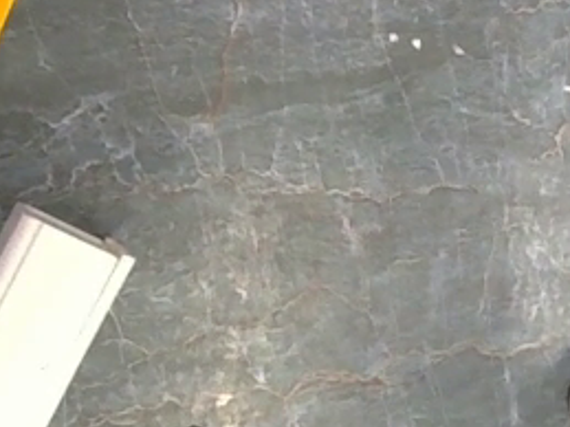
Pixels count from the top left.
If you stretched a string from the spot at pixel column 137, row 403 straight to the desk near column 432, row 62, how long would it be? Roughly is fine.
12 centimeters
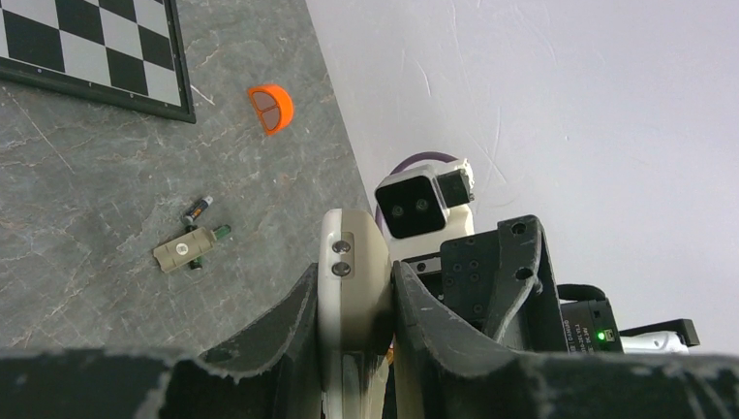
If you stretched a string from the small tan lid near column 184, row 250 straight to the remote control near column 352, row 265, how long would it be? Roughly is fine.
32 centimeters
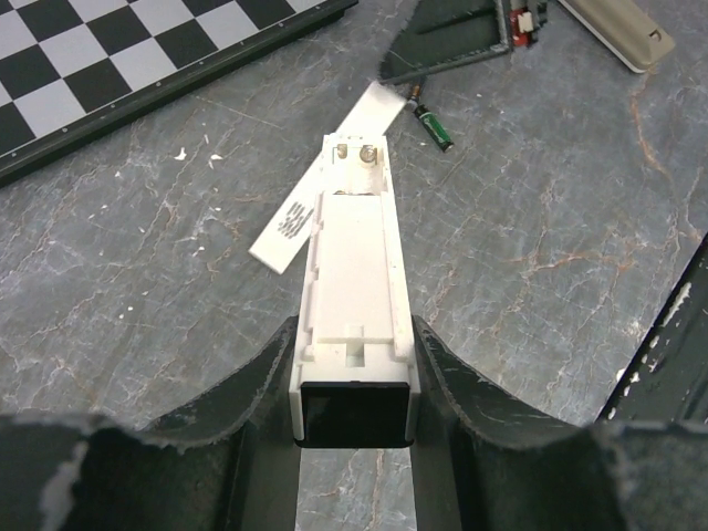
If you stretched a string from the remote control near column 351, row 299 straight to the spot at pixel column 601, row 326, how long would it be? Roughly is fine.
29 centimeters
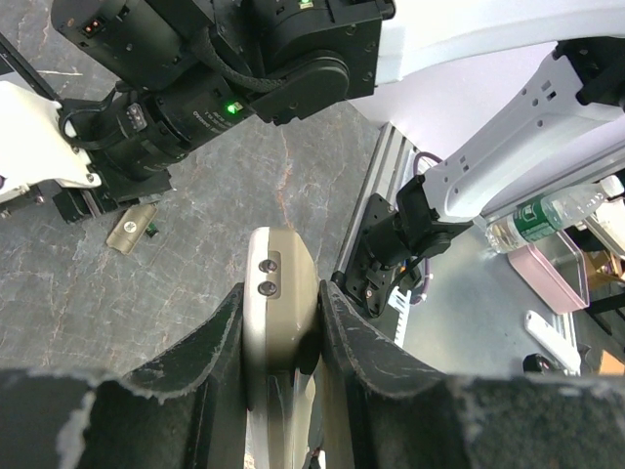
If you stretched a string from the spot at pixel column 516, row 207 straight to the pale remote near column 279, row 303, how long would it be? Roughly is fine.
81 centimeters
